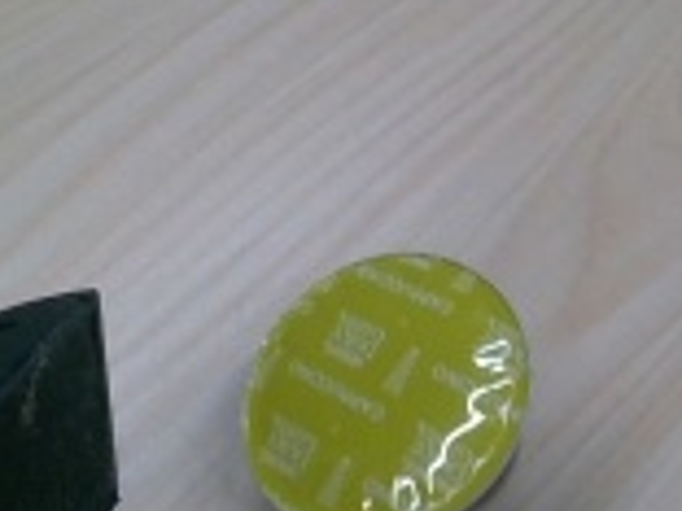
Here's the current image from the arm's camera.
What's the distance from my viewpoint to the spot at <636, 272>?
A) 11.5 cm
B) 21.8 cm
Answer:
B
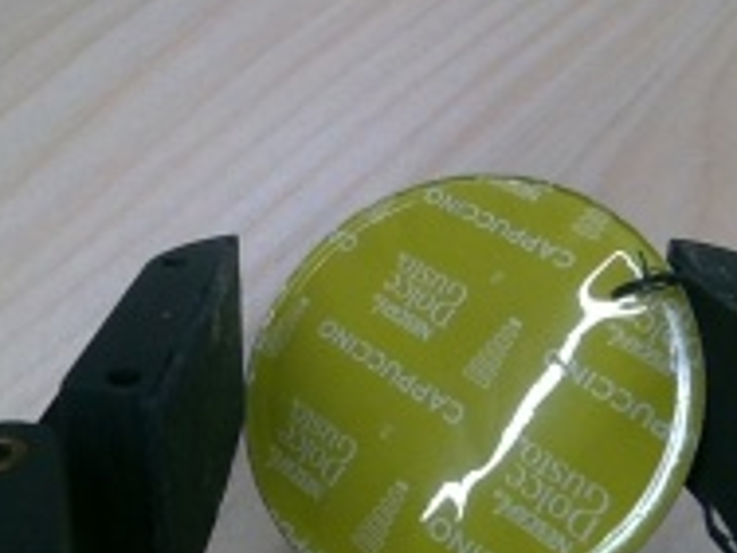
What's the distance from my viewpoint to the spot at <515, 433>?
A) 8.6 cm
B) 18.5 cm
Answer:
A
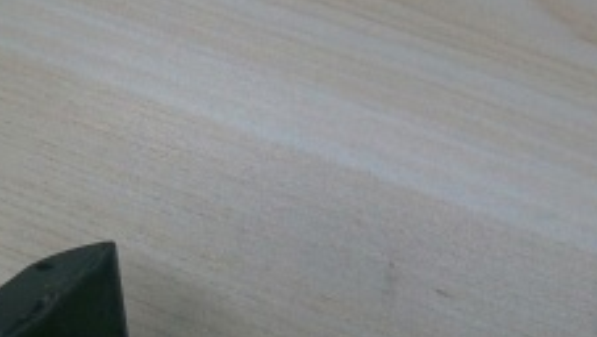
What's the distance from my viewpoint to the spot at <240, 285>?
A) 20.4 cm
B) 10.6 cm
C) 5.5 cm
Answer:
B
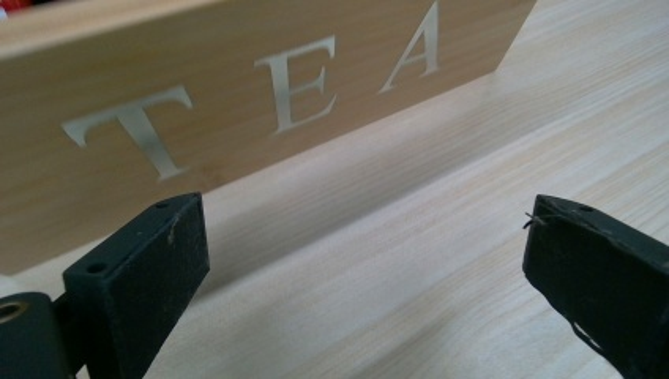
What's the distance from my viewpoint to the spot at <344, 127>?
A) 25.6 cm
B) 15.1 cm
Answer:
B
